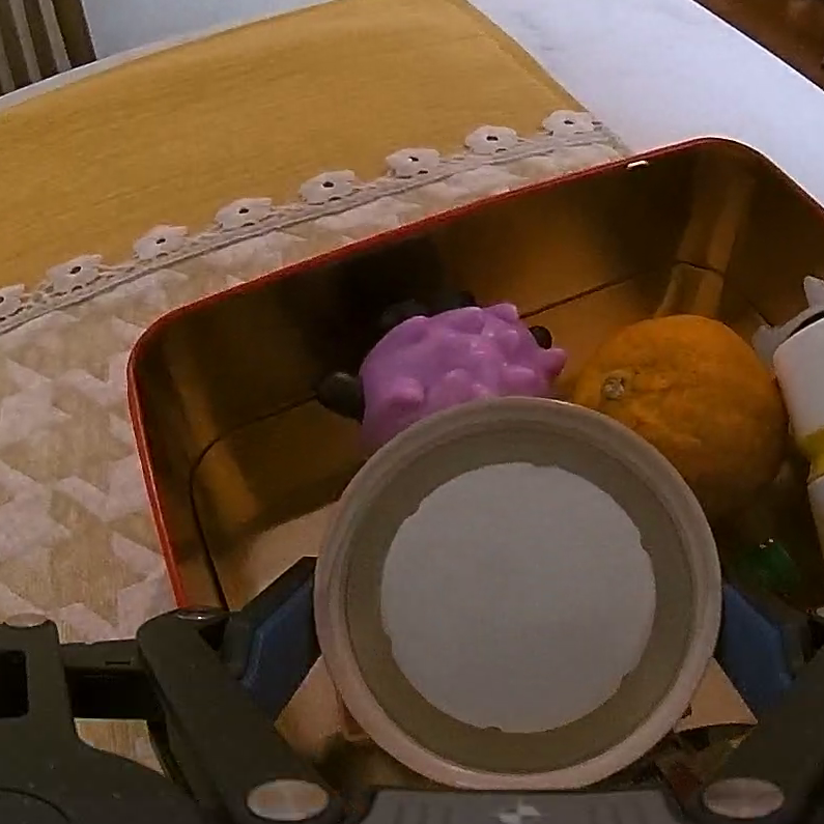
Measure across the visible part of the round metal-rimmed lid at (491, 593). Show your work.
Physical size ~ 7.1 cm
Opposite edges: (315, 593), (719, 593)
Apparent size = 719 - 315 = 404 px
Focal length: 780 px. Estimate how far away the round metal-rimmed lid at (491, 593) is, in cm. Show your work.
Depth = focal length * physical size / apparent size = 780 * 7.1 / 404 = 13.7 cm
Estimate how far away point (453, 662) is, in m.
0.128
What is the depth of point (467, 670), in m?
0.127
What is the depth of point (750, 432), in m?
0.162
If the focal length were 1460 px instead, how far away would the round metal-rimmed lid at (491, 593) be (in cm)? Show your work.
Depth = focal length * physical size / apparent size = 1460 * 7.1 / 404 = 25.7 cm
